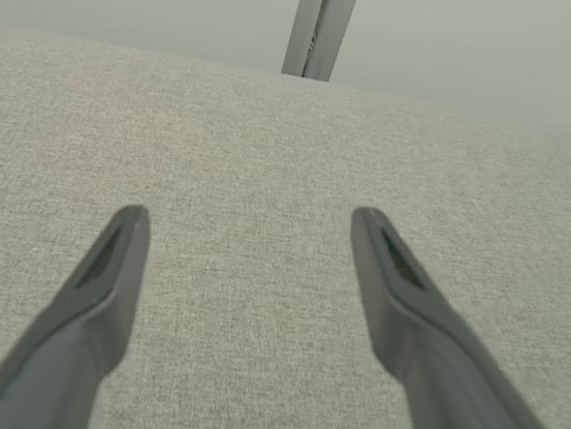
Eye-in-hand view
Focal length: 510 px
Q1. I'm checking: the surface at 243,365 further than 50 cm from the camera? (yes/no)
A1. no

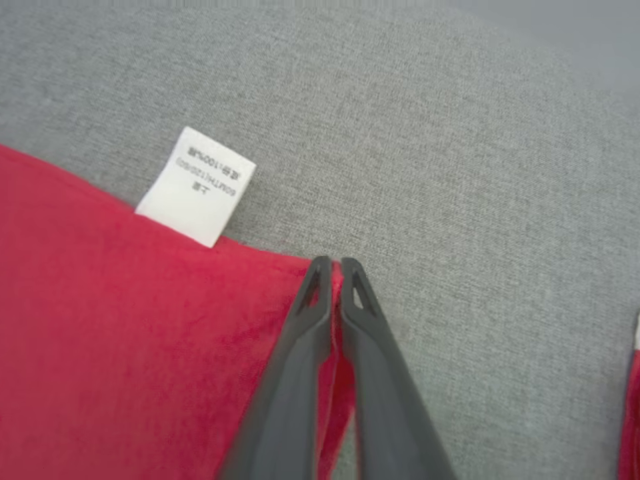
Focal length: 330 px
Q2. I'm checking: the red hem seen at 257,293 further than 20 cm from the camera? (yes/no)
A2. no

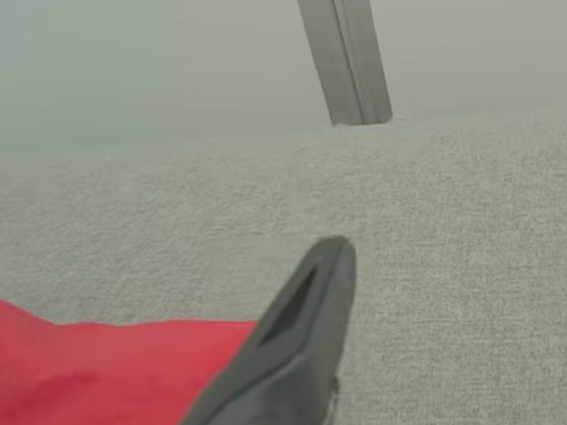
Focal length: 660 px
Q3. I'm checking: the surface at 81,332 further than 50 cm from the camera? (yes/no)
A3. no

